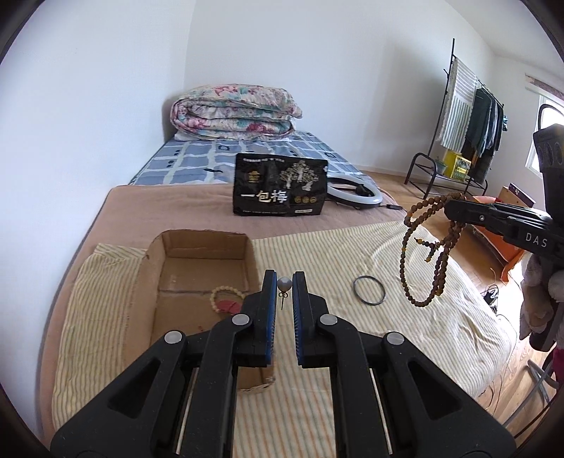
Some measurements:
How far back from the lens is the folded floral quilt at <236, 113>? 42.2 inches from the camera.
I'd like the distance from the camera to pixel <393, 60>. 54.8 inches, roughly.
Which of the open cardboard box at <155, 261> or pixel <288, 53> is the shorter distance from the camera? the open cardboard box at <155, 261>
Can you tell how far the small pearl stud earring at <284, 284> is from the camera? 5.1 inches, roughly.
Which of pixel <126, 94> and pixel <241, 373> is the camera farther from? That's pixel <126, 94>.
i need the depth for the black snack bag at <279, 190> That's 20.6 inches.
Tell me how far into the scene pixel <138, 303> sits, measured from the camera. About 9.0 inches from the camera.
